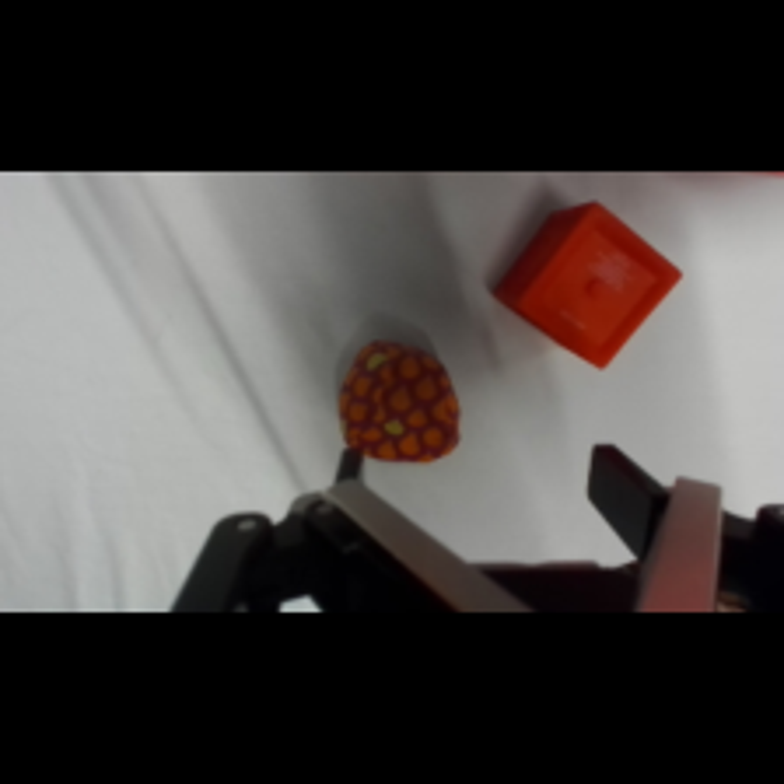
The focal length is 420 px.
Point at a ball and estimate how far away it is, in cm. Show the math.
Location: (397, 400)
Endpoints: (399, 344), (399, 460)
Span in pixels = 460 − 344 = 116 px
Real span ≈ 6.2 cm
Depth = focal length × real span ÷ span in pixels = 420 × 6.2 ÷ 116 = 22.4 cm
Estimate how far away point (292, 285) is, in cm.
24.1
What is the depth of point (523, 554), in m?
0.301
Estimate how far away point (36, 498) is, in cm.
27.9
